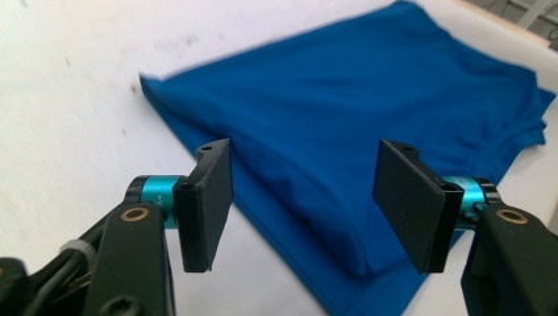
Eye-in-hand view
Prompt: depth of the cloth at (x=367, y=124)
No need to be exact.
Response: The depth is 224 mm.

Prompt: the spot at (x=161, y=269) further from lens than the spot at (x=323, y=219)
Yes or no?
Response: No.

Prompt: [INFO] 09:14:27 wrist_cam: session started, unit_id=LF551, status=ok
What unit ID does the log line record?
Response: The log line records the unit ID LF551.

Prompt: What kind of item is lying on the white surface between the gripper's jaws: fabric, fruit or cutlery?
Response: Fabric

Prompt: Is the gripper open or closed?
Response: The gripper is open, with a wide gap between its two jaws.

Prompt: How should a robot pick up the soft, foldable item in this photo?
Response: Pinch a raised fold or edge gently and lift slowly so it doesn't slip or bunch up.

Prompt: Any idea how far the spot at (x=161, y=269) is from the spot at (x=175, y=188)? No need to be exact.
Response: Just about 26 mm.

Prompt: How much distance lies between the spot at (x=446, y=202) and the cloth at (x=367, y=124), point to point? No need to be exact.
Response: I'd say 158 mm.

